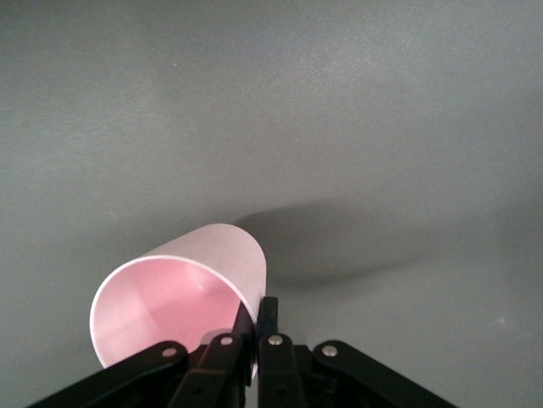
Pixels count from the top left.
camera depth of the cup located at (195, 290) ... 8.3 inches
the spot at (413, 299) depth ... 9.9 inches
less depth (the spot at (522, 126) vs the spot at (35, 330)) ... The spot at (522, 126)
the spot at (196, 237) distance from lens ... 6.5 inches
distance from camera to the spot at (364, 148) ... 9.0 inches
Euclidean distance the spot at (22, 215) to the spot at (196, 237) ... 6.6 inches
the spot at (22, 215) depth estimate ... 9.6 inches
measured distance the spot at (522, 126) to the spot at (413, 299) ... 5.7 inches
